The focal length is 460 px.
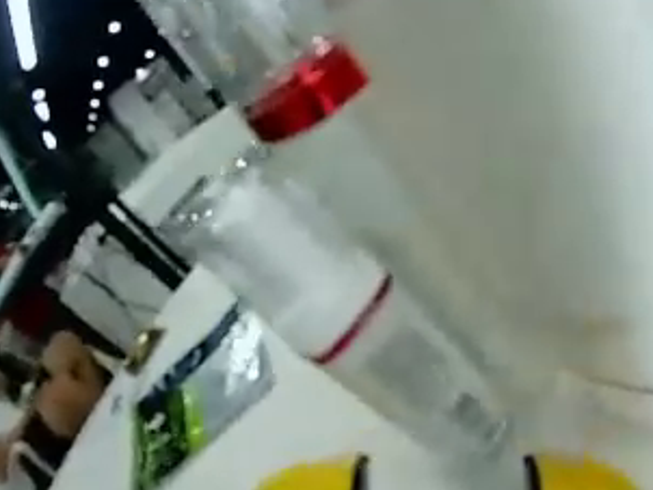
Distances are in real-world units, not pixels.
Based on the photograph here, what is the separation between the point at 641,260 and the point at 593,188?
0.019 m

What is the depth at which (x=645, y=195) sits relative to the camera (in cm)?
5.7

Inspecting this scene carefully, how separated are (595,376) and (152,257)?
2.612ft

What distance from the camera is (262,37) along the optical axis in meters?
0.095

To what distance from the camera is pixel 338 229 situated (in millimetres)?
98

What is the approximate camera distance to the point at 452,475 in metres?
0.140

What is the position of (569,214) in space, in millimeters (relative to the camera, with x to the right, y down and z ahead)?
(38, -5, 65)

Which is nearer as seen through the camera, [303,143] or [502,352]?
[303,143]

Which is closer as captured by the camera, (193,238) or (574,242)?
(574,242)

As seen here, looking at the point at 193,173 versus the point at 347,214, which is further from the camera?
the point at 193,173

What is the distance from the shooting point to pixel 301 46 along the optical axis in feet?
0.306

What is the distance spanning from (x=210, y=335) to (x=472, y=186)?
31.7cm

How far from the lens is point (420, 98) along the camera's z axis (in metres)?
0.071

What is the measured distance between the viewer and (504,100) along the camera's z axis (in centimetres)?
5.8

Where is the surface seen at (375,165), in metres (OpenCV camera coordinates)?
(0.010, -0.017, 0.095)

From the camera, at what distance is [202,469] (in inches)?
9.61

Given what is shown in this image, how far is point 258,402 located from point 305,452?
0.202ft

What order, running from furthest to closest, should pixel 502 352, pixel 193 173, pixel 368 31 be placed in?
pixel 193 173, pixel 502 352, pixel 368 31

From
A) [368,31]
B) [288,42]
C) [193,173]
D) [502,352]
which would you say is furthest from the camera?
[193,173]

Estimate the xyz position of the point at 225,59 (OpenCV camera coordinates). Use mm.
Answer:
(-26, -43, 101)

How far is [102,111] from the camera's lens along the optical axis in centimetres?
463.8

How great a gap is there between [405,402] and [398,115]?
7.2 centimetres

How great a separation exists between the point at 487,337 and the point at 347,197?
5.8 cm
